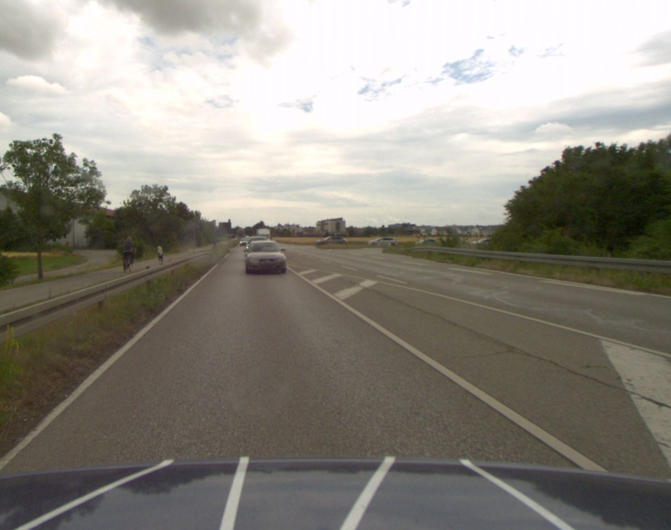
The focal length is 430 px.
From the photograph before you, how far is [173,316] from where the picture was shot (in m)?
8.72

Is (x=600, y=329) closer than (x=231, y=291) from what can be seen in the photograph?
Yes

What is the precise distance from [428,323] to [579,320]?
2656 mm

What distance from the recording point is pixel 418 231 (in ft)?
181

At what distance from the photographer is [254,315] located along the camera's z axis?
30.0ft

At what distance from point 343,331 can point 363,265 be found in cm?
1645

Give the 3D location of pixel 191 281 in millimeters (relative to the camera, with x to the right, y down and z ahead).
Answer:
(-5182, 622, 14514)

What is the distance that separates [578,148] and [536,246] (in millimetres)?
25581

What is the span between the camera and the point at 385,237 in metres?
71.9

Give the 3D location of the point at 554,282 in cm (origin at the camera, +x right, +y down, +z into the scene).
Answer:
(641, 50, 1508)

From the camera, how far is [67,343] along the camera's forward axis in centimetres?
546

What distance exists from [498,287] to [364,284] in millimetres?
3879

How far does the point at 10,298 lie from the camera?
457 inches

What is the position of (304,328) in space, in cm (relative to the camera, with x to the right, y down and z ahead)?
(-65, 114, 787)

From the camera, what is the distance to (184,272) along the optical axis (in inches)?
646

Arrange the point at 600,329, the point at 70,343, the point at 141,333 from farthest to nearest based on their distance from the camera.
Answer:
the point at 600,329 > the point at 141,333 > the point at 70,343

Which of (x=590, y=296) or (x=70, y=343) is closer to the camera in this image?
(x=70, y=343)

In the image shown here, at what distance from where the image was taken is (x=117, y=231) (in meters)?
64.1

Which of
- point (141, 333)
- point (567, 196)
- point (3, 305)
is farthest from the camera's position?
point (567, 196)

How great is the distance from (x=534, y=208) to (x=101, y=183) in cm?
2553

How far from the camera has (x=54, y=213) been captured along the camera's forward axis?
16.5 meters

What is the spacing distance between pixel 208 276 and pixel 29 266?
2180 cm

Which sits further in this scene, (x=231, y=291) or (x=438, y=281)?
(x=438, y=281)
